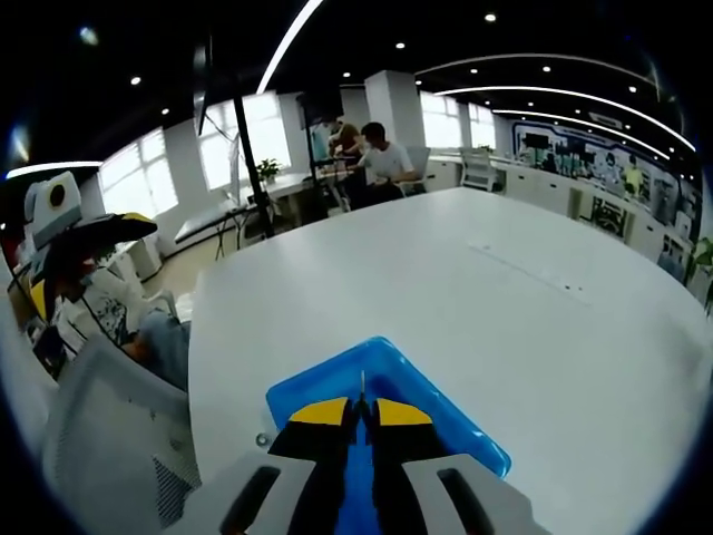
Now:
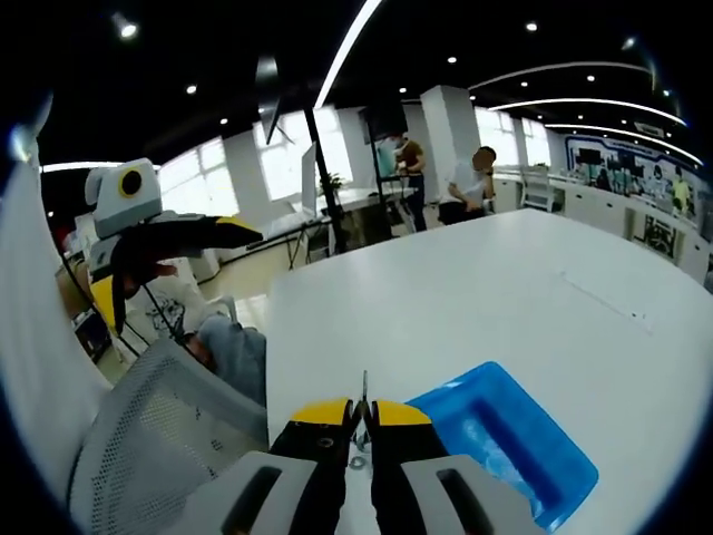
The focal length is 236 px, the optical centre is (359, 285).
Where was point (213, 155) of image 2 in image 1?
[153, 147]
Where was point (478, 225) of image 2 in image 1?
[404, 205]
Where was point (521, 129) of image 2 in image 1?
[467, 114]
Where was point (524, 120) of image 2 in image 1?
[470, 106]
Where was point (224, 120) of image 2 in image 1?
[165, 111]
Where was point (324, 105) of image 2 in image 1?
[266, 91]
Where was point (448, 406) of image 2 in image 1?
[341, 382]
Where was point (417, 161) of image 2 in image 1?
[353, 144]
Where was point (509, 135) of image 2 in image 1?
[454, 119]
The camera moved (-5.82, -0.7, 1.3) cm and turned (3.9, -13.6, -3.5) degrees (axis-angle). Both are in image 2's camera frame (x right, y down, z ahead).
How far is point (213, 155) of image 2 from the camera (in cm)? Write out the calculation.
In image 1: (153, 147)
Lens distortion: too large to triangulate
Depth ≈ 309.1 cm
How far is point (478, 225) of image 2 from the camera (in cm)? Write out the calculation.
In image 1: (404, 205)
Lens distortion: too large to triangulate
Depth ≈ 74.8 cm
